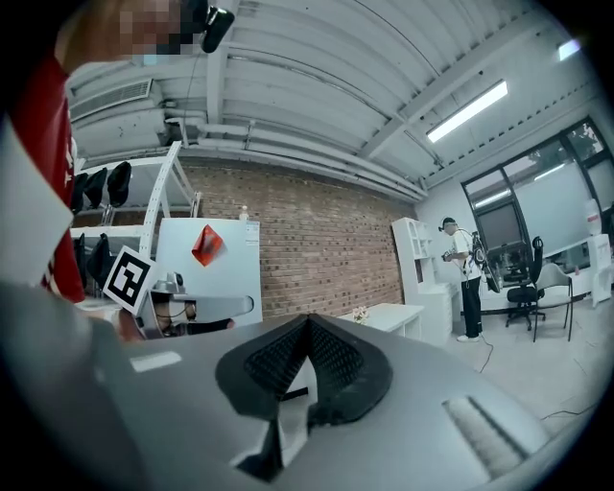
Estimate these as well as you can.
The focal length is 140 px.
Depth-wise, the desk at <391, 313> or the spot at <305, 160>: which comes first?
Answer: In the depth comparison of the desk at <391, 313> and the spot at <305, 160>, the closer one is the desk at <391, 313>.
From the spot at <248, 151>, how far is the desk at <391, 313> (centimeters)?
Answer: The 3D distance between the spot at <248, 151> and the desk at <391, 313> comes to 217.4 cm.
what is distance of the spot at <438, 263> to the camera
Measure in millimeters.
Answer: From where the picture was taken, the spot at <438, 263> is about 2244 mm away.
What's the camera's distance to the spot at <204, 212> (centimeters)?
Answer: Relative to the camera, the spot at <204, 212> sits at a depth of 115.0 cm.
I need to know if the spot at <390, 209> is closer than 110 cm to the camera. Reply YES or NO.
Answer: NO
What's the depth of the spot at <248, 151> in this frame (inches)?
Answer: The spot at <248, 151> is at a depth of 50.0 in.
